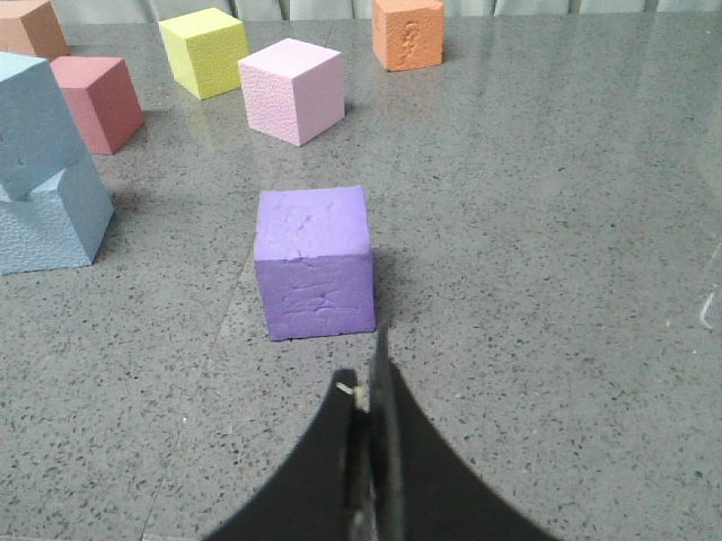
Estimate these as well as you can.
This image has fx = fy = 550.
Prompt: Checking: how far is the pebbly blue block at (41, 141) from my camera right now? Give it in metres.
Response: 0.32 metres.

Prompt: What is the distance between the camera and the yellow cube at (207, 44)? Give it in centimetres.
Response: 52 centimetres.

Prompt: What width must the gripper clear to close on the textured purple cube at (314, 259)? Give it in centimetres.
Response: 6 centimetres.

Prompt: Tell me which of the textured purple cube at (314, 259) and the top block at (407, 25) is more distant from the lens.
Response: The top block.

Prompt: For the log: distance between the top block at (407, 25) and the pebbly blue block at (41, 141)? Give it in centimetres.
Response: 36 centimetres.

